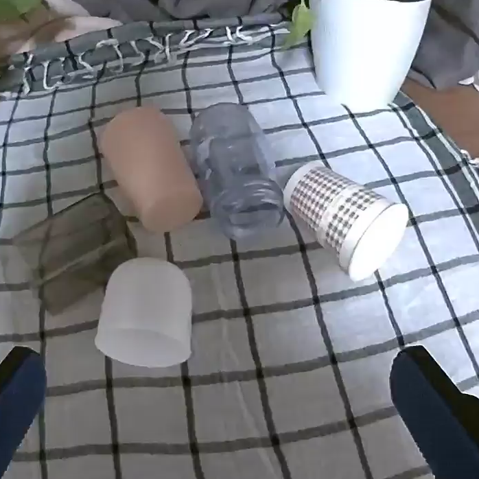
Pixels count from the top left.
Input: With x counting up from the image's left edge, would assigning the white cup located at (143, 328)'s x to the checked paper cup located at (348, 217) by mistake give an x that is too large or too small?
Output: Too small.
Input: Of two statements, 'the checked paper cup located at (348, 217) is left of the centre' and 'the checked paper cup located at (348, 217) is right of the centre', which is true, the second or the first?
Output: The second.
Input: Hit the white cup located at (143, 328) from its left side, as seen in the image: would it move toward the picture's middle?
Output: Yes.
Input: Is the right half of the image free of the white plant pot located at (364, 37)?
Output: No.
